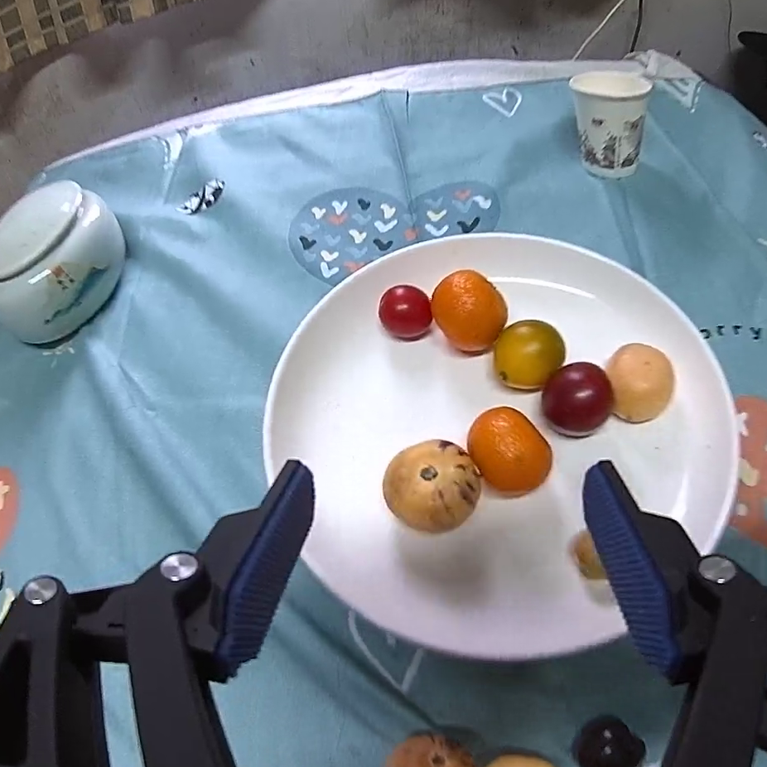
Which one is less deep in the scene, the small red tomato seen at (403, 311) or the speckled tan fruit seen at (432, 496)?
The speckled tan fruit
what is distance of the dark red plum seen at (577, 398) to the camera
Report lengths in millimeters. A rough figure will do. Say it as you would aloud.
Two hundred fifty millimetres
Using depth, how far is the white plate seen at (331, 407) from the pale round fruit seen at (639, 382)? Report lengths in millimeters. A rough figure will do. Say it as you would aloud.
One hundred seventy-two millimetres
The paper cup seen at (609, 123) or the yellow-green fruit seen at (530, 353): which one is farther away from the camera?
The paper cup
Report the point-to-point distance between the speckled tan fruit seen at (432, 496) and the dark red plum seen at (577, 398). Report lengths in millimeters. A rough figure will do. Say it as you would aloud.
Eighty-eight millimetres
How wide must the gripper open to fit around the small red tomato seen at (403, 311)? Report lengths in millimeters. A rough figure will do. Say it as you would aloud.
Thirty-one millimetres
